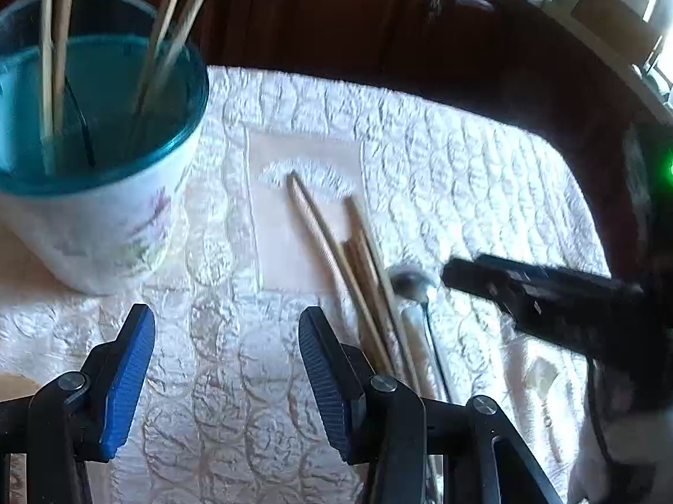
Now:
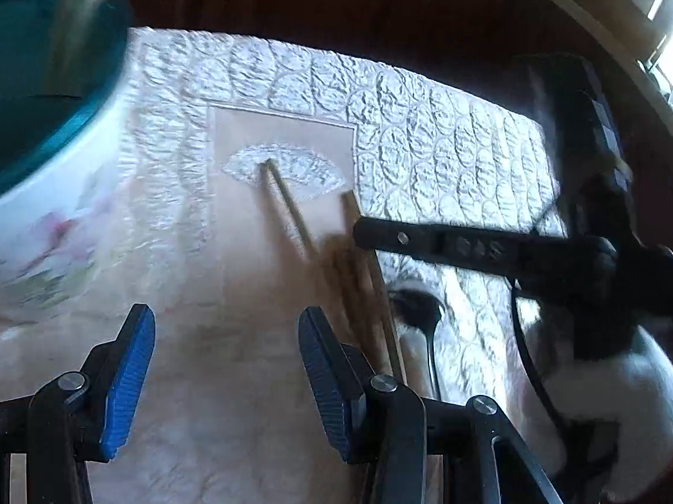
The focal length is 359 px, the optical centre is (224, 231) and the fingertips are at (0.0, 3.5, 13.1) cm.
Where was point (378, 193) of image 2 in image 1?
[382, 196]
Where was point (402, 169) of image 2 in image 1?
[402, 177]
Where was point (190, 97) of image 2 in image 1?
[230, 121]
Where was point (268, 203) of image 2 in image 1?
[294, 205]
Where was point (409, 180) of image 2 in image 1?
[409, 185]
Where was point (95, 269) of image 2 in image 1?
[163, 253]
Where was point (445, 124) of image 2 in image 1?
[438, 139]
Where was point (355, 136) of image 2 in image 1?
[361, 150]
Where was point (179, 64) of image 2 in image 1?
[221, 95]
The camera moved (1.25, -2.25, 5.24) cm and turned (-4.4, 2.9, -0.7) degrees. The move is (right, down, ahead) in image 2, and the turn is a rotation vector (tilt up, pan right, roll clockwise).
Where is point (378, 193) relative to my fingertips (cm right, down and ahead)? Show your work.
In image 1: (382, 196)
Lens distortion: small
Without the rotation = (382, 196) rotated by (4.4, -2.9, 0.7) degrees = (363, 171)
Parallax in y = 171 - 193 = -22 px
Pixels from centre = 171 - 231 = -60 px
Depth = (focal length * move down - pixels from centre * move ahead) / parallax = (359 * (-2.25) - (-60) * 5.24) / (-22) = (-807.75 - (-314.4)) / (-22) = -493.35 / (-22) = 22.4 cm
Right of the camera ~ 10.3 cm
Down from the camera ~ -2.5 cm
From the fingertips = (right, down, depth) - fingertips = (10.3, -2.5, 22.4) - (0.0, 3.5, 13.1) = (10.3, -6.0, 9.3) cm
Is that point where the fingertips would close? no
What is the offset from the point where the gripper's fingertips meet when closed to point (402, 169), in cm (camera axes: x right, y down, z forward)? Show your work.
In image 1: (402, 177)
Lens distortion: too large to triangulate
Depth ~ 23.5 cm
Right of the camera ~ 12.9 cm
Down from the camera ~ -4.5 cm
From the fingertips = (right, down, depth) - fingertips = (12.9, -4.5, 23.5) - (0.0, 3.5, 13.1) = (12.9, -8.0, 10.4) cm
Is that point where the fingertips would close? no
